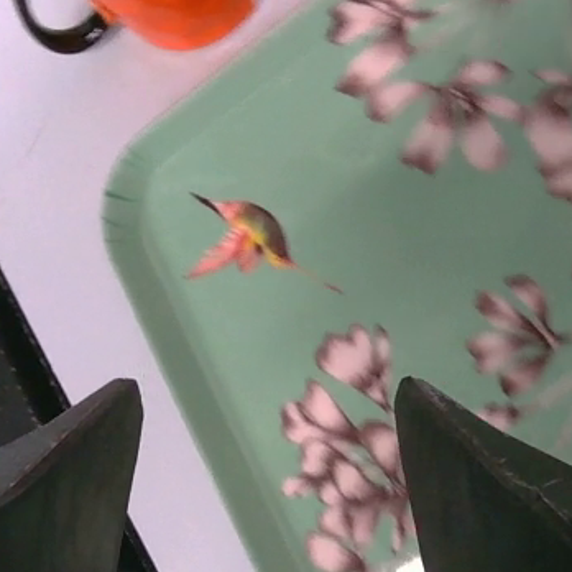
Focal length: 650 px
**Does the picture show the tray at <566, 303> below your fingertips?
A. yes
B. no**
B

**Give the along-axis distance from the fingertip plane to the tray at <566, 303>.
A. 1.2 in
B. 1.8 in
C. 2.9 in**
C

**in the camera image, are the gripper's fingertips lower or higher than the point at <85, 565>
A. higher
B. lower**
A

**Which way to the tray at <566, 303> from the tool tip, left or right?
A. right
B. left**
A

